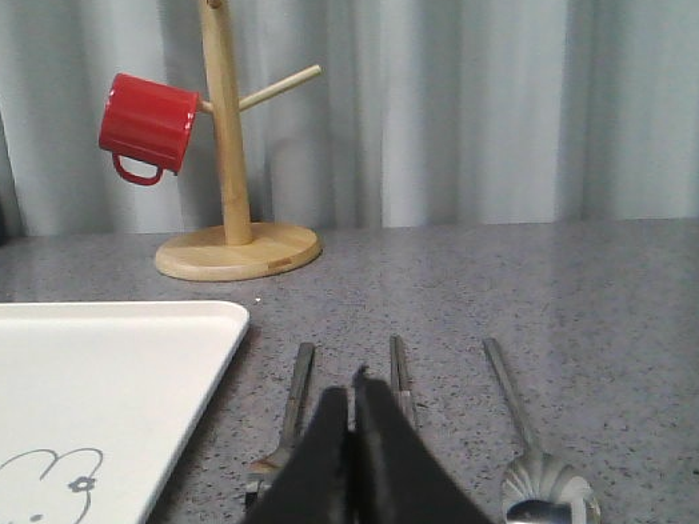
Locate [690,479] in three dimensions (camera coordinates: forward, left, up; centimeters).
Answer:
(28.1, -14.3, -9.1)

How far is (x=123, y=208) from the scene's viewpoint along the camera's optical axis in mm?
705

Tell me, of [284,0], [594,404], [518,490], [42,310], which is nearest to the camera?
[518,490]

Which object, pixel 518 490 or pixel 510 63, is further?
pixel 510 63

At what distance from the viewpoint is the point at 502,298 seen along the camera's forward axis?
1.589ft

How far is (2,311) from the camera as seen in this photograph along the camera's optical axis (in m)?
0.47

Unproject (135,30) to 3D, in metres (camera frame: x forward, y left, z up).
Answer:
(0.629, 0.205, 0.222)

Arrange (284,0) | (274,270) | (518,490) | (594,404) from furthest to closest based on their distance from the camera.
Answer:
(284,0) → (274,270) → (594,404) → (518,490)

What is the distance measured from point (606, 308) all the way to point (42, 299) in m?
0.42

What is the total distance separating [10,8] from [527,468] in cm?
62.5

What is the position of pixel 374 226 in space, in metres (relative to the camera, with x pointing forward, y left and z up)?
(0.691, -0.026, 0.038)

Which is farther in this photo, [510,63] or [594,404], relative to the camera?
[510,63]

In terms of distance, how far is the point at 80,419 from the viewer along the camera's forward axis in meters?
0.34

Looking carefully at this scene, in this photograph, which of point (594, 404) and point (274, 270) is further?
point (274, 270)

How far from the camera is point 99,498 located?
0.28m

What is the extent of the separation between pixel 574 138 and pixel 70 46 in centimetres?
51.0

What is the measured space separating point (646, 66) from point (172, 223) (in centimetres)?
49.4

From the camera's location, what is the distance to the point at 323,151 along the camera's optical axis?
26.40 inches

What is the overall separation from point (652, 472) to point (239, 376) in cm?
21.8

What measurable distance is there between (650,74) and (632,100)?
0.03 meters

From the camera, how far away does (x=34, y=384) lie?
381mm

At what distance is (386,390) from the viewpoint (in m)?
0.11

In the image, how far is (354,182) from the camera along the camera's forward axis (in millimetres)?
685
